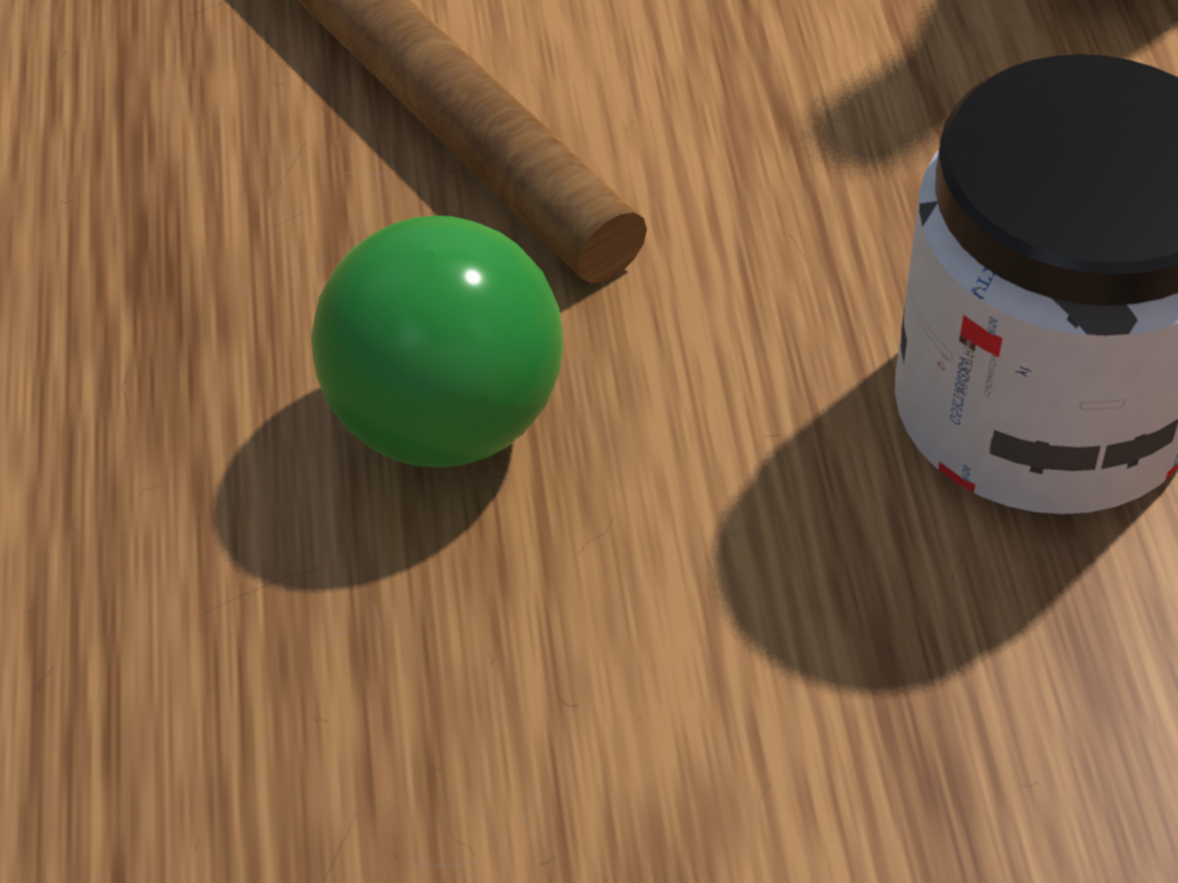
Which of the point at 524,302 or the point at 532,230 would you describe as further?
the point at 532,230

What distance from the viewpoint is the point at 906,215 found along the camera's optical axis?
0.677 metres

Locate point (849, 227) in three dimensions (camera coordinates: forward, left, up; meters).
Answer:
(0.674, -0.077, 0.064)

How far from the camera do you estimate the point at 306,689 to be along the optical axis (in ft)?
1.892

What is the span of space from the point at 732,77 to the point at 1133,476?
0.200 meters

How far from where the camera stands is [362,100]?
713mm

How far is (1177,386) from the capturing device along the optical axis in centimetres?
56.9

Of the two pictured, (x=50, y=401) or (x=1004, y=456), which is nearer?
(x=1004, y=456)

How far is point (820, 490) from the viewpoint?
61.3 centimetres

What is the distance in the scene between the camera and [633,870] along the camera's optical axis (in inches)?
21.36

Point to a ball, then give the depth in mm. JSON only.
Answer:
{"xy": [437, 341], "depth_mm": 571}

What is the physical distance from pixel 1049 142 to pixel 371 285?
173 millimetres

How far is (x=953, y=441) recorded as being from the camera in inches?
23.45

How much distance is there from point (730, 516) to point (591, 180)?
11.2cm

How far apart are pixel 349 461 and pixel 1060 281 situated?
201mm

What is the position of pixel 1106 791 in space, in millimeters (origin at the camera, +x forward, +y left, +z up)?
(554, -126, -85)

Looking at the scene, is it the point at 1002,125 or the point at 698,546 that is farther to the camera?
the point at 698,546

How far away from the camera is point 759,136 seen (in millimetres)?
699
